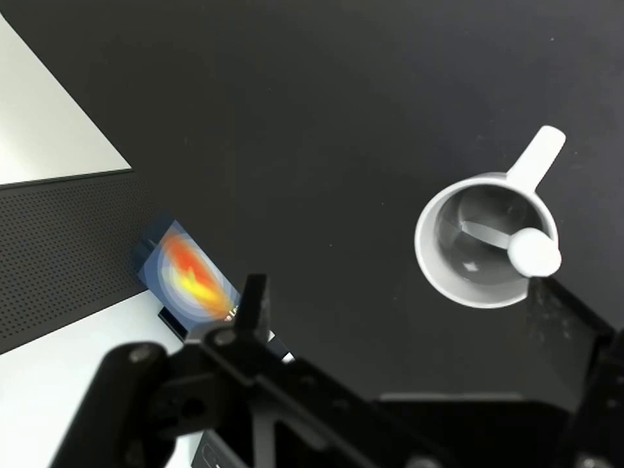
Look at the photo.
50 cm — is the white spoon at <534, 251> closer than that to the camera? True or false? true
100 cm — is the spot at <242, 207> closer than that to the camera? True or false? true
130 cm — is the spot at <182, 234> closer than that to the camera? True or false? true
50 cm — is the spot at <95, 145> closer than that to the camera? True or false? false
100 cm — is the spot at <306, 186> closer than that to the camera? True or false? true
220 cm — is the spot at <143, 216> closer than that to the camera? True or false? true
